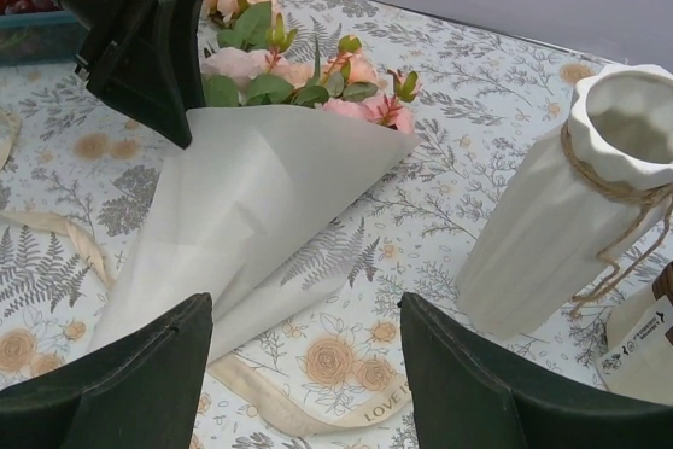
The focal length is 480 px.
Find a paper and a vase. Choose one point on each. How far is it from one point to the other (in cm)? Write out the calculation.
Paper: pixel (264, 175), depth ≈ 39.4 cm
Vase: pixel (532, 260), depth ≈ 29.8 cm
Offset across the image ≈ 19.0 cm
Depth offset = 39.4 − 29.8 = 9.6 cm
Distance = √(offset across the image² + depth offset²) = √(19.0² + 9.6²) = 21.3 cm
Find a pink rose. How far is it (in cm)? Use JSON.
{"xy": [297, 74], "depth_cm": 49.9}
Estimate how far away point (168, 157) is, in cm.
44.0
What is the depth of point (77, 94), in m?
0.58
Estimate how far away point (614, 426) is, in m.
0.04
